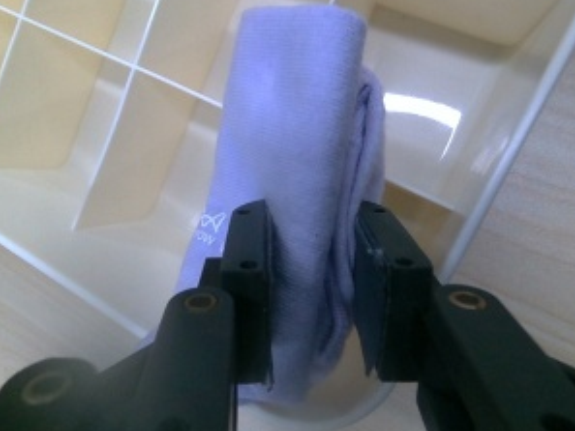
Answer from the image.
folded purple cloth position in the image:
x=297, y=124
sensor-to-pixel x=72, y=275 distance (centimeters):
12.3
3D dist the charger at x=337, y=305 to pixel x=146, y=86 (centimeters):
No charger in view
